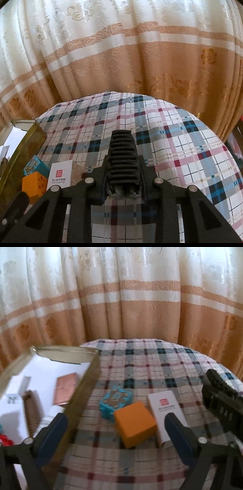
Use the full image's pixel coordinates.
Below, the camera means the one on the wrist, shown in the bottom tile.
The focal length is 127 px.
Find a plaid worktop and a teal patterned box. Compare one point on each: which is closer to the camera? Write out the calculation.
Plaid worktop: pixel (140, 370), depth: about 26.0 cm
Teal patterned box: pixel (116, 401), depth: about 16.8 cm
Comparison: 16.8 < 26.0
Closer to the camera: teal patterned box
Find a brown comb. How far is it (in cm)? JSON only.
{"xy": [31, 413], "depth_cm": 16.3}
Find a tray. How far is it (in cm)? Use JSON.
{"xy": [86, 380], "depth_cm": 19.0}
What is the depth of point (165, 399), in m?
0.168
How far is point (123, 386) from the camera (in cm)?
23.0
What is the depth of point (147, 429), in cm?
12.6
